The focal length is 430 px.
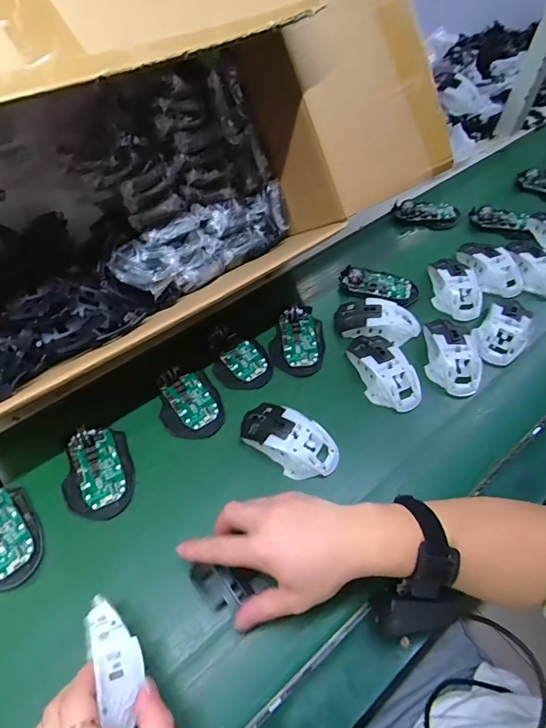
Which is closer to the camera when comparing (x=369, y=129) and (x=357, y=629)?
(x=357, y=629)

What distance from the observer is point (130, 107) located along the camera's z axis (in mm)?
526

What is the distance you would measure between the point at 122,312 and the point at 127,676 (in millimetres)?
355

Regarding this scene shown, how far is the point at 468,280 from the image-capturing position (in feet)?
2.00

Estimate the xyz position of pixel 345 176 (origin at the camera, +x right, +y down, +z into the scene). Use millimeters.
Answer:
(113, -292, 664)

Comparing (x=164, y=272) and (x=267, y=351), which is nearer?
(x=164, y=272)

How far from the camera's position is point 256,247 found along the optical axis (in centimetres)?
57.7

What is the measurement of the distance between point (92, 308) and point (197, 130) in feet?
0.85

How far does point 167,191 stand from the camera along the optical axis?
52.4cm

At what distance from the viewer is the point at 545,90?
1240mm

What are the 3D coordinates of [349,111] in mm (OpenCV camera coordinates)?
(108, -357, 604)

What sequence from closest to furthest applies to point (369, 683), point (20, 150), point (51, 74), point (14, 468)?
1. point (51, 74)
2. point (369, 683)
3. point (20, 150)
4. point (14, 468)

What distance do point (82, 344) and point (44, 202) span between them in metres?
0.19

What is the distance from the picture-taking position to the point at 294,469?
18.59 inches

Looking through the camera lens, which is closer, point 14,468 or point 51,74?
point 51,74

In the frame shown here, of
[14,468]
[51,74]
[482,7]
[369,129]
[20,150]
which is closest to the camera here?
[51,74]

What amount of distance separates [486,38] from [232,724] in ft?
4.90

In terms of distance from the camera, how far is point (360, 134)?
0.61m

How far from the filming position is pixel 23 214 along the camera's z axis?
487 mm

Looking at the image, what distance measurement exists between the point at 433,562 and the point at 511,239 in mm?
557

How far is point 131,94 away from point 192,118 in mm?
78

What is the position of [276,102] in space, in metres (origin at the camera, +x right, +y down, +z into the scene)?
(0.004, -0.321, 0.524)

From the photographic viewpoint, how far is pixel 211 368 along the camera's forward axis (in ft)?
1.84
